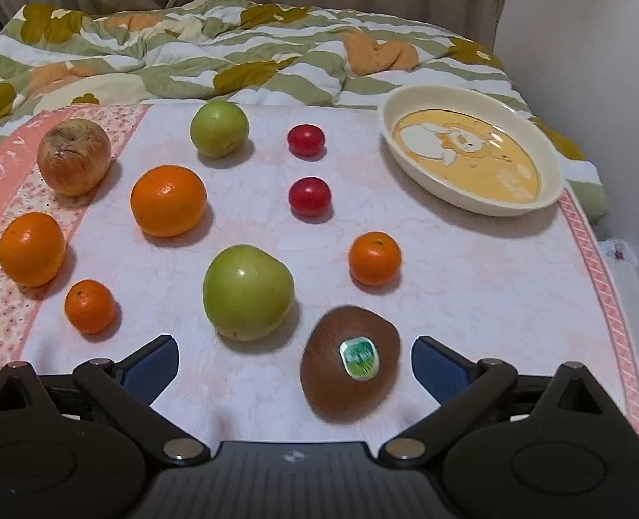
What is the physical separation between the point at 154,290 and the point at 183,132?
0.191m

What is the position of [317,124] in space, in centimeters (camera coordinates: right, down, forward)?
(0.0, -14.0, 37.9)

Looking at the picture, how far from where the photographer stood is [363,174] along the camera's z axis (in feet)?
1.102

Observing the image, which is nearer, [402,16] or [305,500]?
[305,500]

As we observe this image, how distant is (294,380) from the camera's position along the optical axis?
22.2cm

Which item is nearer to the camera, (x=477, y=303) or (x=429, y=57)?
(x=477, y=303)

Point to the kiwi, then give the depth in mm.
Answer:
(351, 370), 188 mm

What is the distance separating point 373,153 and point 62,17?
1.126 metres

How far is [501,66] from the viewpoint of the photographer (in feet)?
3.273

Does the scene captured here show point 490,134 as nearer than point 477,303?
No

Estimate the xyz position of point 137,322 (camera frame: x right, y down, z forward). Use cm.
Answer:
(-12.3, 4.3, 23.3)

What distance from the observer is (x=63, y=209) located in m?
0.288

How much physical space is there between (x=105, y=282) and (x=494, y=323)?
288 mm

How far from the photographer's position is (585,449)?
49 millimetres

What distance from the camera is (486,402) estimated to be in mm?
74

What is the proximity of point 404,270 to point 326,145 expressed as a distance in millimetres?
155

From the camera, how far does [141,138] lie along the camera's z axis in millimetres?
352

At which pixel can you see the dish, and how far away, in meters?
(550,166), 0.337 meters

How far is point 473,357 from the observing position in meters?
0.237
